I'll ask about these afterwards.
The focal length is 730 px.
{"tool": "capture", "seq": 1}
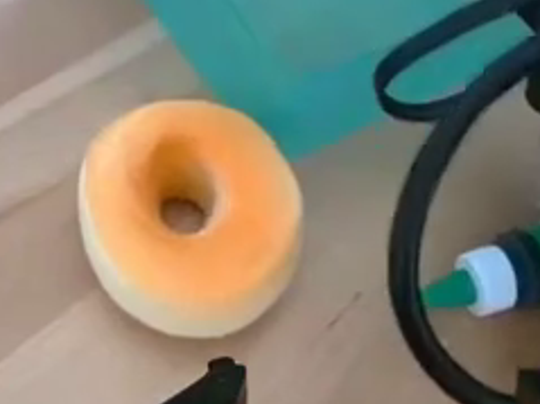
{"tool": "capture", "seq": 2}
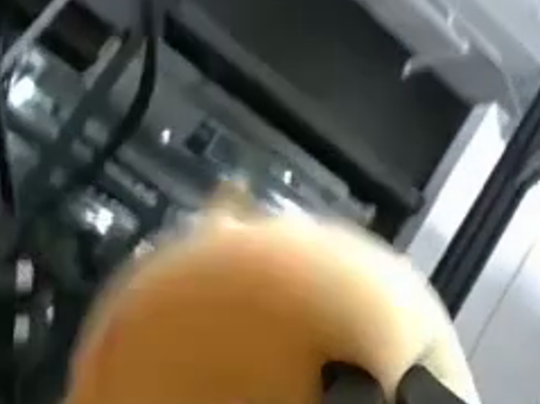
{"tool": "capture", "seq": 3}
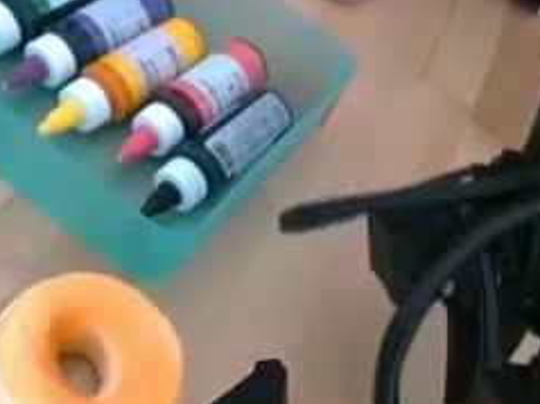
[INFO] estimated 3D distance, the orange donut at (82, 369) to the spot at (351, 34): 13.6 in
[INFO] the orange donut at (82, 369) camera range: 13.5 in
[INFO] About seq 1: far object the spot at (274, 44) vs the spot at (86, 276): the spot at (274, 44)
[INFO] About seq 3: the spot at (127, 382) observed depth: 12.8 in
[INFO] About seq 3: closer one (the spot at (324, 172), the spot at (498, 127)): the spot at (324, 172)
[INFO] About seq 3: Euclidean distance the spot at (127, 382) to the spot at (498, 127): 14.7 in
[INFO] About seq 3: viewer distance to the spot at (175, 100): 17.1 in
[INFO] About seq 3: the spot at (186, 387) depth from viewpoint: 14.5 in
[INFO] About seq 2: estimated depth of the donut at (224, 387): 4.6 in
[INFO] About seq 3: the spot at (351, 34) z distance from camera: 22.7 in
